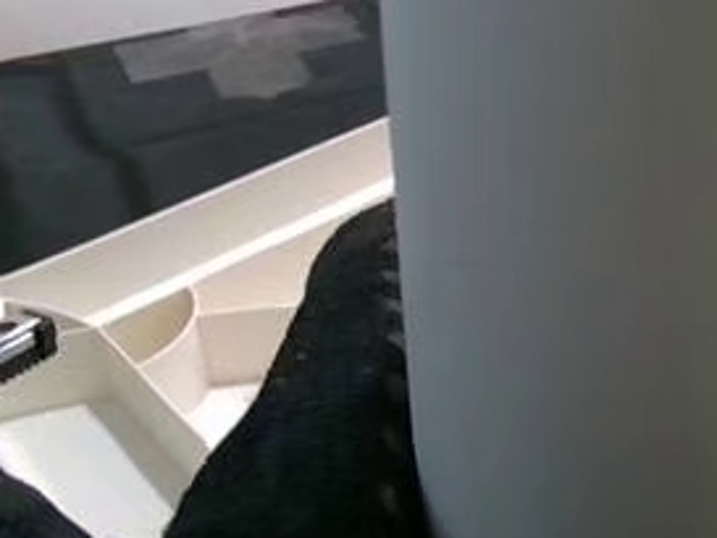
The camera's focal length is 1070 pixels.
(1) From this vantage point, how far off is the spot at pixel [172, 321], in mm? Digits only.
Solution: 425
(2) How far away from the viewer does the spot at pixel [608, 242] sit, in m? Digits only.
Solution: 0.053
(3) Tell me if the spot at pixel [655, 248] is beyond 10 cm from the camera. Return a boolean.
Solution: false
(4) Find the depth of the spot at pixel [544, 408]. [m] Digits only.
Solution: 0.054
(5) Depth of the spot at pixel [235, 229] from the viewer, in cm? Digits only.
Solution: 48.1
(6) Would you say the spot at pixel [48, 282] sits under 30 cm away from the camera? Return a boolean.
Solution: false
